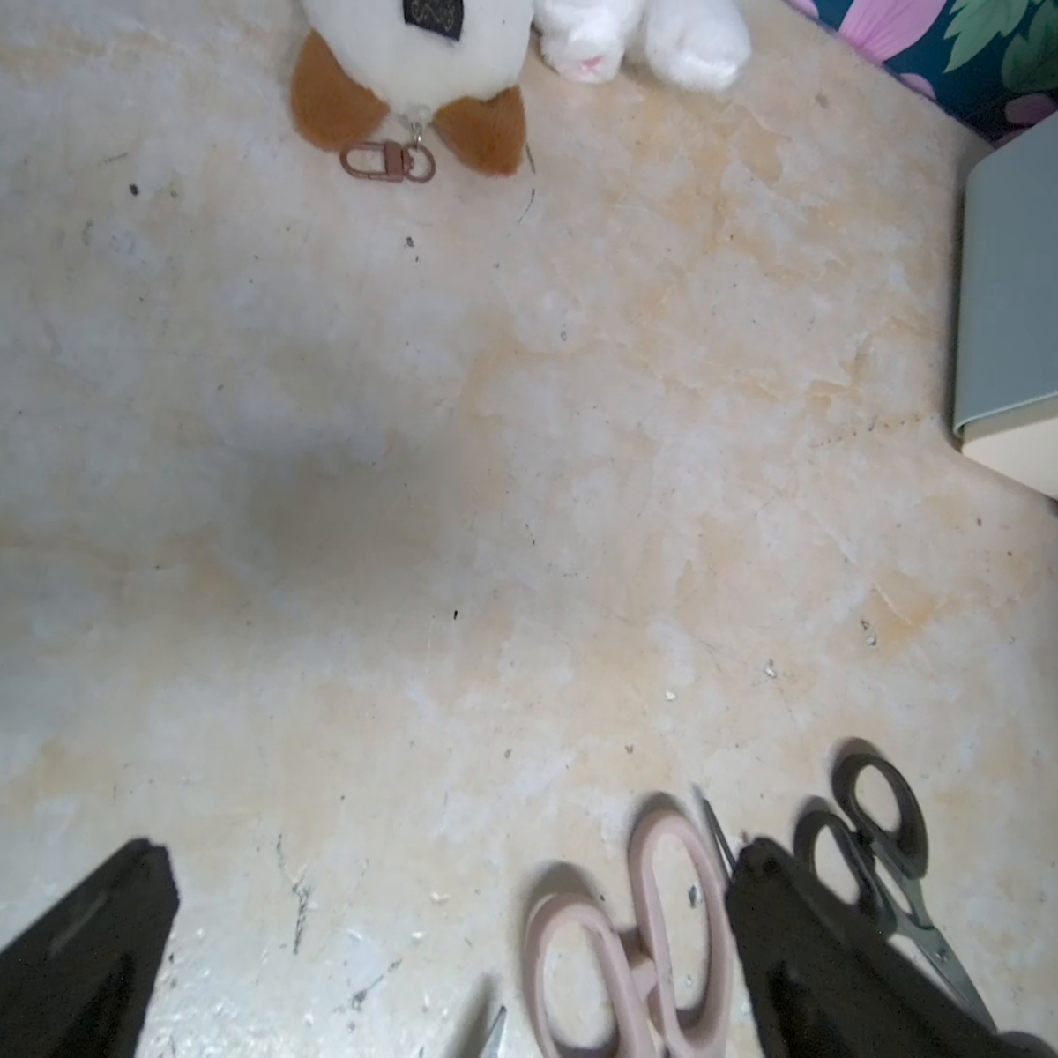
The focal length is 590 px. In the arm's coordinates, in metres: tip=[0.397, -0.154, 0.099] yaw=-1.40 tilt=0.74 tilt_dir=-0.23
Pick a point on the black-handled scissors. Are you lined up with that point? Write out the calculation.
Black-handled scissors: pixel (873, 850)
Spot straight below the gripper: (375, 771)
Error right in the image ≈ 0.190 m
Error up in the image ≈ -0.039 m
Image right, in the arm's axes = (cos(yaw), sin(yaw)) = (cos(-1.40), sin(-1.40)) = (0.170, -0.985)
Image up, in the arm's axes = (-sin(yaw), cos(yaw)) = (0.985, 0.170)
Move = error right * image right + error up * image up = 0.190 * (0.170, -0.985) + (-0.039) * (0.985, 0.170) = (-0.006, -0.194) m
New position = tip + move = (0.397, -0.154) + (-0.006, -0.194) = (0.391, -0.348) m
Distance to move = sqrt((-0.006)^2 + (-0.194)^2) = 0.194 m
Lined up (within 0.02 m)? 0.194 >= 0.02, so no
